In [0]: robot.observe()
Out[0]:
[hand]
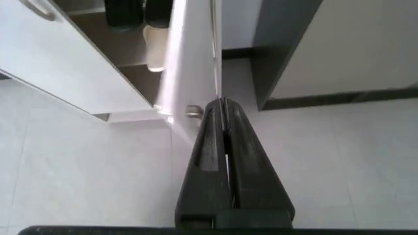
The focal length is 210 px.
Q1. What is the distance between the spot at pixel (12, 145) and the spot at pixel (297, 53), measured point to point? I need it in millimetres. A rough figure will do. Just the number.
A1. 1369

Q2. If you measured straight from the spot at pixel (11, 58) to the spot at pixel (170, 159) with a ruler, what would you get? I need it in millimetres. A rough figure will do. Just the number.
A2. 685

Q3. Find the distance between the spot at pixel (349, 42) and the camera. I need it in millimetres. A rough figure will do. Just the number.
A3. 530

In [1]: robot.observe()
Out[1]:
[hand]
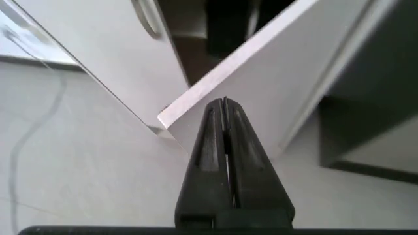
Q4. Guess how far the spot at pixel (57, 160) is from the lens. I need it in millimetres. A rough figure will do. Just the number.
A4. 1113

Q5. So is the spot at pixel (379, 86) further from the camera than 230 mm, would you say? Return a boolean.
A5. true

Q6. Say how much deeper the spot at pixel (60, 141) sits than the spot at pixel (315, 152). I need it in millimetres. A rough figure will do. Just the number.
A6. 216

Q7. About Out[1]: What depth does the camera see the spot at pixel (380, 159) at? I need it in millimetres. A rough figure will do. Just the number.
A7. 659

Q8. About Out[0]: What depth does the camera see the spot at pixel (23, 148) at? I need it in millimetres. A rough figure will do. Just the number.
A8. 1082

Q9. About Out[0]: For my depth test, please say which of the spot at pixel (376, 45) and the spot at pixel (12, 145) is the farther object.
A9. spot at pixel (12, 145)

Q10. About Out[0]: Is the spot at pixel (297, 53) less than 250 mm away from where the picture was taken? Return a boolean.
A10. false

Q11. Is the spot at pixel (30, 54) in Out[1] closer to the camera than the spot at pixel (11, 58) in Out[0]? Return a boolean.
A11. false

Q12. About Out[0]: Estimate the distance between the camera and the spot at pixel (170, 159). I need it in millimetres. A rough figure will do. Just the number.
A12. 1025

